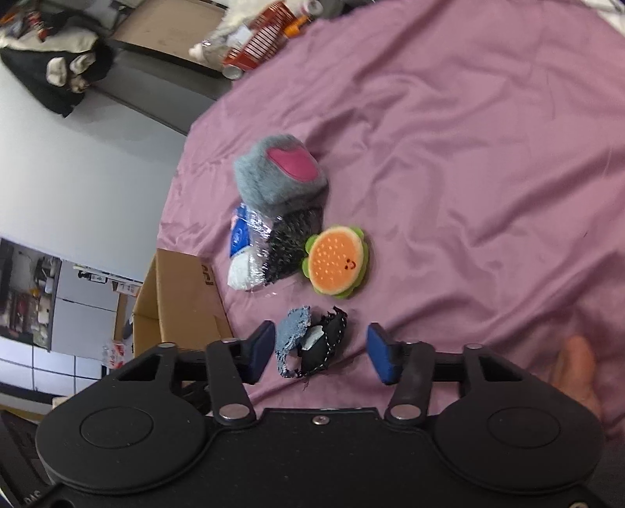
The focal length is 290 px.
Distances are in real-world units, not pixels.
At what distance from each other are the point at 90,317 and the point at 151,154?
5.227 feet

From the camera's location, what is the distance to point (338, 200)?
27.3 cm

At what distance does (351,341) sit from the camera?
0.225 m

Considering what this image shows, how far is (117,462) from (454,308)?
0.198 m

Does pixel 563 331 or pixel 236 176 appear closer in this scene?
pixel 563 331

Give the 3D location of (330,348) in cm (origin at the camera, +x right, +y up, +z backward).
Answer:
(0.7, -6.9, -21.6)

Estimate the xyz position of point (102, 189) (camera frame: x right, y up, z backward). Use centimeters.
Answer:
(-113.8, 35.5, -117.6)

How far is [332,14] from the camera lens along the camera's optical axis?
0.470 m

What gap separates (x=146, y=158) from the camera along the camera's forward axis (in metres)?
1.359

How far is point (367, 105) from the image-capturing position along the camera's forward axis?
26.7 centimetres

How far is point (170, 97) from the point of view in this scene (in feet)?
3.963

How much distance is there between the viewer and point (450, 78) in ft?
0.727

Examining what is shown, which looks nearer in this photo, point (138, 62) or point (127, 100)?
point (138, 62)

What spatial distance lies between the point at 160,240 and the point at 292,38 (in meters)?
0.545

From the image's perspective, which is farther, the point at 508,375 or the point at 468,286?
the point at 468,286

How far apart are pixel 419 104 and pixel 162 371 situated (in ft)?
0.917

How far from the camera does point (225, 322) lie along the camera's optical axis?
0.345 metres

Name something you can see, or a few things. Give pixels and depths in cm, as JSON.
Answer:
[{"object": "burger plush", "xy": [336, 262], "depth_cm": 23.4}]
